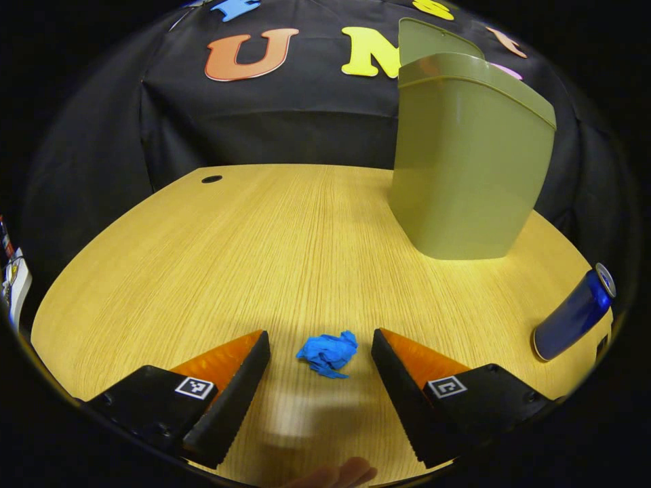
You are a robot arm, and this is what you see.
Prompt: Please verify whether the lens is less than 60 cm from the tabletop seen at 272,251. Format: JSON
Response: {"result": true}

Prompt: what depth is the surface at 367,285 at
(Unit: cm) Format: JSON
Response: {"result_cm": 19.8}

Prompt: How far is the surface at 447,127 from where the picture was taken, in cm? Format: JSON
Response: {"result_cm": 15.1}

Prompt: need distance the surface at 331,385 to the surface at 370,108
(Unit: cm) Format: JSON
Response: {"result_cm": 69.0}

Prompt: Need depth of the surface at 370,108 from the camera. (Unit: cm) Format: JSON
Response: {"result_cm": 50.4}

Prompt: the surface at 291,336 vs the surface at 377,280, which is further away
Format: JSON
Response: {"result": "surface at 377,280"}

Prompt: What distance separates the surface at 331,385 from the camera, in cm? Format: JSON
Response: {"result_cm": 11.7}

